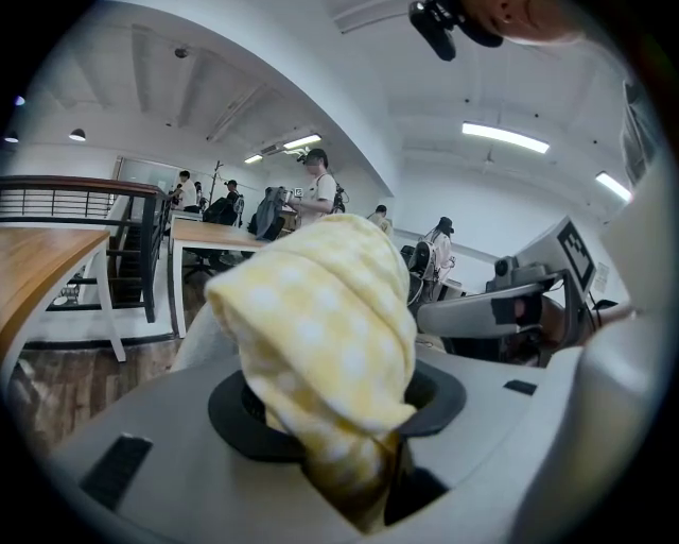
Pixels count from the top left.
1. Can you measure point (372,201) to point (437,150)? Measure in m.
1.655
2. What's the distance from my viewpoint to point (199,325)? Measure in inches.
8.7
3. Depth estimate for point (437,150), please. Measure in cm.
227.3
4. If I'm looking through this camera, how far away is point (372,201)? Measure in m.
3.294
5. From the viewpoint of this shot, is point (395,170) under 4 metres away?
yep
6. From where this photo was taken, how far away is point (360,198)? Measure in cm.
343.4
